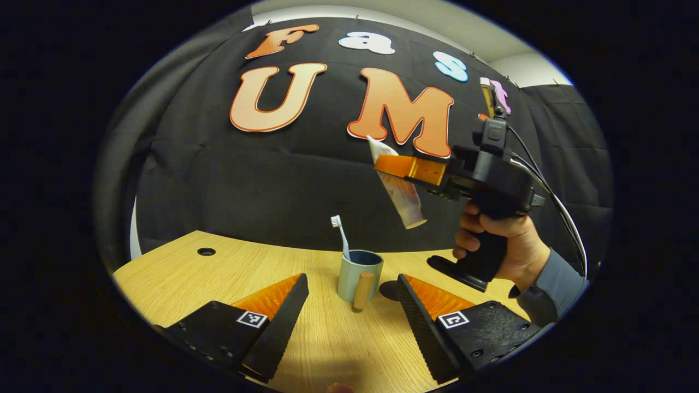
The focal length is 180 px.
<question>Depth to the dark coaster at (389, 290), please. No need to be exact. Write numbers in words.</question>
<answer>fourteen inches</answer>
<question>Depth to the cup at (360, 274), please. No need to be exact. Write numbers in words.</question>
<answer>ten inches</answer>
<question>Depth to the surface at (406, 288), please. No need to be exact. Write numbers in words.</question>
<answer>five inches</answer>
